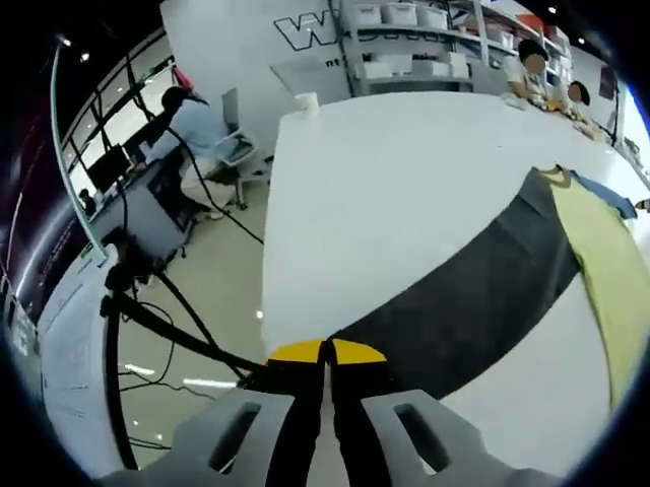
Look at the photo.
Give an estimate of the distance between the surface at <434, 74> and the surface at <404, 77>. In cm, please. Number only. 40.3
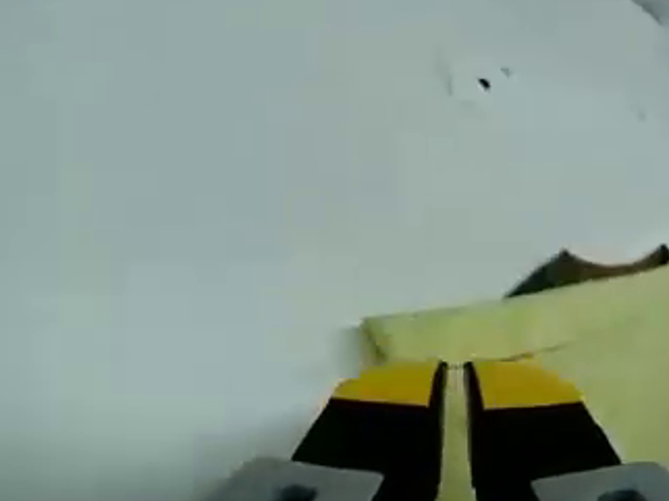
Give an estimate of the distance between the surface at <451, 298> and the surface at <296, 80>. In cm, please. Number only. 13.4
